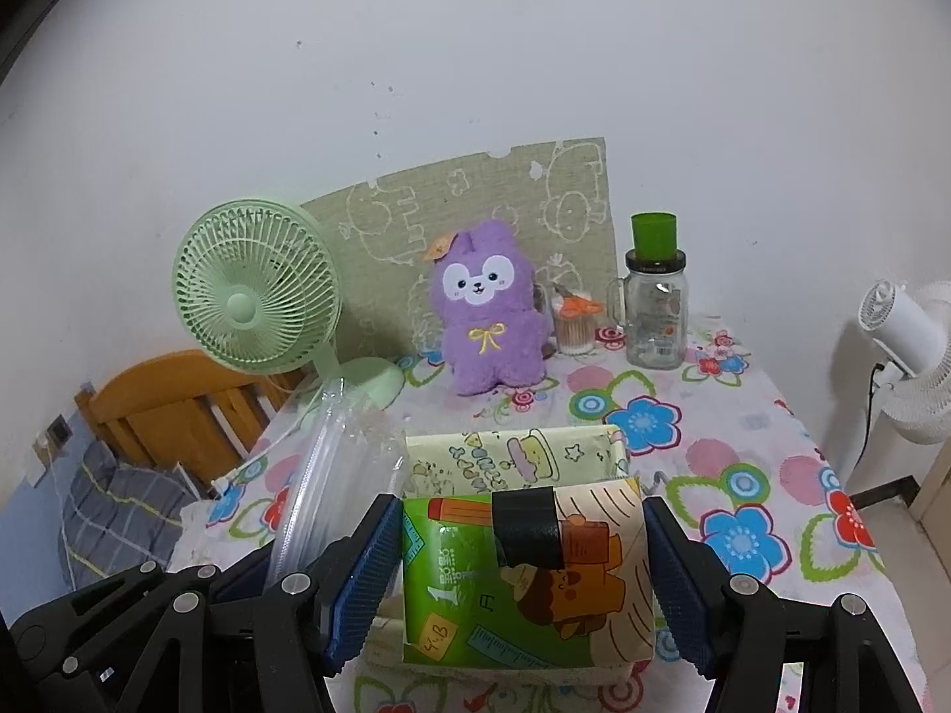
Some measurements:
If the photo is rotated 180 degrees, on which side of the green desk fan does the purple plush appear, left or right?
left
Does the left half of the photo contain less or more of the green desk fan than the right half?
more
